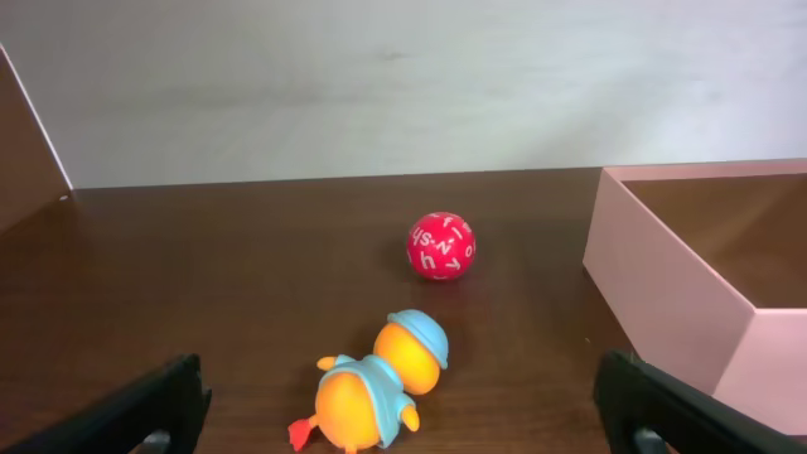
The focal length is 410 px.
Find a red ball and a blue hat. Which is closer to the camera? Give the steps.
Red ball: pixel (441, 245), depth ~ 37.0 cm
Blue hat: pixel (419, 323), depth ~ 28.7 cm
Depths: 28.7 < 37.0
Closer to the camera: blue hat
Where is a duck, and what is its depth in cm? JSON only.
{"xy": [362, 402], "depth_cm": 23.8}
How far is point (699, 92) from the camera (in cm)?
57.4
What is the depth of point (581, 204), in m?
0.524
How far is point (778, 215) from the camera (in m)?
0.375
